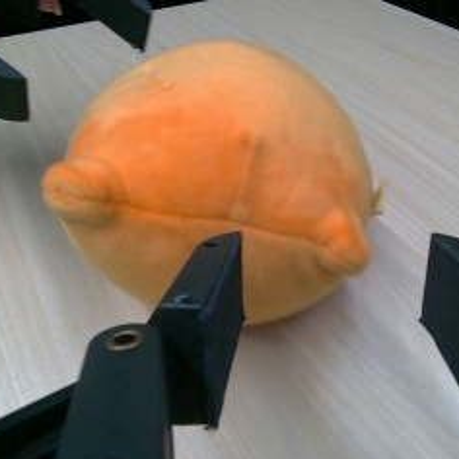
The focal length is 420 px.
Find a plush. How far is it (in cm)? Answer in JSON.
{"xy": [214, 150], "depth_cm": 13.2}
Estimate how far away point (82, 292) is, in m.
0.215
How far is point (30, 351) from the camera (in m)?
0.191
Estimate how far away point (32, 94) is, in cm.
36.5
